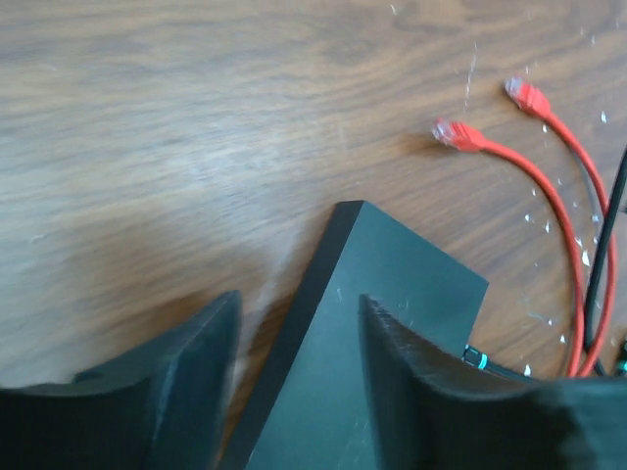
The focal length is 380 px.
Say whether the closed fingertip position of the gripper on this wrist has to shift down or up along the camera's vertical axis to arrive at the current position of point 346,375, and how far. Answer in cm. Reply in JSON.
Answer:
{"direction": "down", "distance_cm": 3.9}

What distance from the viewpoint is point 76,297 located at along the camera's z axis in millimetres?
147

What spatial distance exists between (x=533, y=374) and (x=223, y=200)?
0.261m

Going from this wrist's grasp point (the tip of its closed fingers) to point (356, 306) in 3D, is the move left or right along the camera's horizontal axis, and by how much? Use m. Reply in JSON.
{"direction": "right", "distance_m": 0.025}

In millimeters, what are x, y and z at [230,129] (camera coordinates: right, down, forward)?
(-40, -49, 172)

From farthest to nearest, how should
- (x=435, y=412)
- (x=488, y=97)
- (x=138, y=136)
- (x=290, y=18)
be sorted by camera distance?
1. (x=488, y=97)
2. (x=290, y=18)
3. (x=138, y=136)
4. (x=435, y=412)

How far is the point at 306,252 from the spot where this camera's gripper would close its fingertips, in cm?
4.7

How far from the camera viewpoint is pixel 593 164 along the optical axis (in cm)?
30.1

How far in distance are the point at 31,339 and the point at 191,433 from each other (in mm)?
97

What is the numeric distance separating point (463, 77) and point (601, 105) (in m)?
0.160

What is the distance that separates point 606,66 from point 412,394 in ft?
1.222

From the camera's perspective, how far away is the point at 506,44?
255mm

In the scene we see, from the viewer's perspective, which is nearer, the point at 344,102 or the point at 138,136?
the point at 138,136

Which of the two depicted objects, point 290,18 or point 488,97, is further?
point 488,97

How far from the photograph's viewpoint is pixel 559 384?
0.109ft

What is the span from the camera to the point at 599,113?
310mm

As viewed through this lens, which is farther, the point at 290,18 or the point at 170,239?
the point at 290,18

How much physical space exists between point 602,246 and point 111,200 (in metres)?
0.352

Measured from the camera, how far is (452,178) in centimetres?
23.7

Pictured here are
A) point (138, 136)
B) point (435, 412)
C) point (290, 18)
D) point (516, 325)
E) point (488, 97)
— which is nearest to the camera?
point (435, 412)

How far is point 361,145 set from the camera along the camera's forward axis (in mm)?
205

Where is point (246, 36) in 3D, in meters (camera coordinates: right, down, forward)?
(-0.034, -0.092, 0.174)

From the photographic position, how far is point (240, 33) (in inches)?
6.79

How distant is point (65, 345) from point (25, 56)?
0.108 m

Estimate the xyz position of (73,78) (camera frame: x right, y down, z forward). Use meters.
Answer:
(-0.094, -0.061, 0.144)

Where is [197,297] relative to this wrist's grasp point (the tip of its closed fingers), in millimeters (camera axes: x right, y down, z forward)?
(-46, 2, 20)

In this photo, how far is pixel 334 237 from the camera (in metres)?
0.184
